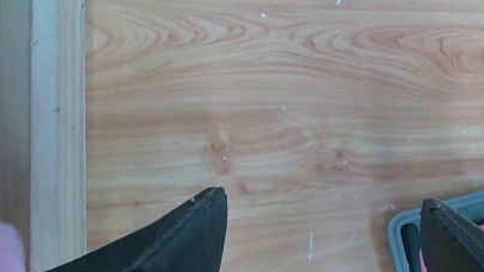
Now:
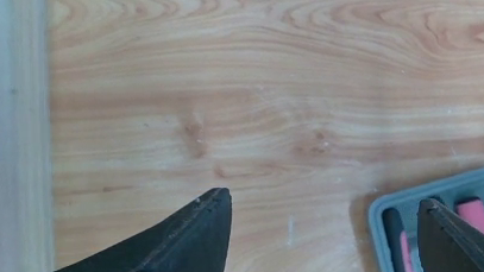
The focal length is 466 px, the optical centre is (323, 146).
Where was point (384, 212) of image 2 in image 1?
[403, 227]
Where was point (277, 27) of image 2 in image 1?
[299, 52]
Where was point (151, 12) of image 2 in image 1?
[182, 38]
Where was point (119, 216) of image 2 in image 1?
hidden
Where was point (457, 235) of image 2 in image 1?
on the gripper
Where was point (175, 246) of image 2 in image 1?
on the gripper
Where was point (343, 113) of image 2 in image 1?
[361, 133]
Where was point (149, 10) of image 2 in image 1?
[180, 36]
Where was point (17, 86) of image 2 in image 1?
[61, 105]
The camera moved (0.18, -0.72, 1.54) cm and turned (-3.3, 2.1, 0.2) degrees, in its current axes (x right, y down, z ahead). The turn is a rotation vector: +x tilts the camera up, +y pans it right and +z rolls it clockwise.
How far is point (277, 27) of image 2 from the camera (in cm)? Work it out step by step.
Same point in image 1: (299, 52)
Lens distortion: small
With the camera's turn undone = (299, 52) rotated by (3.3, -2.1, -0.2) degrees = (281, 24)
Disparity in x = 281 - 277 = 4 px, too small to triangulate
Depth by eye ~ 35.2 cm
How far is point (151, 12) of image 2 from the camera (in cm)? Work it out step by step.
Same point in image 1: (182, 38)
Lens distortion: small
With the camera's turn undone = (182, 38) rotated by (3.3, -2.1, -0.2) degrees = (160, 8)
Disparity in x = 160 - 151 = 9 px, too small to triangulate
Depth by eye ~ 33.3 cm
